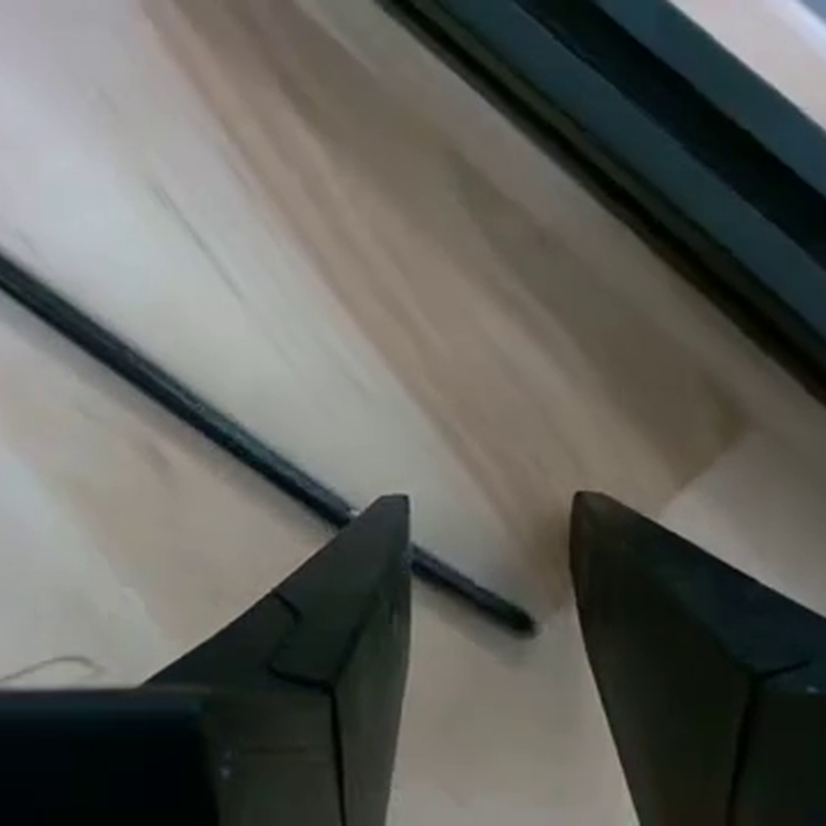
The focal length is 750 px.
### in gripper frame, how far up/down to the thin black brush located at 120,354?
You'd move 0.8 inches up.

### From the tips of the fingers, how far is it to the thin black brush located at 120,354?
Distance is 2.8 inches.

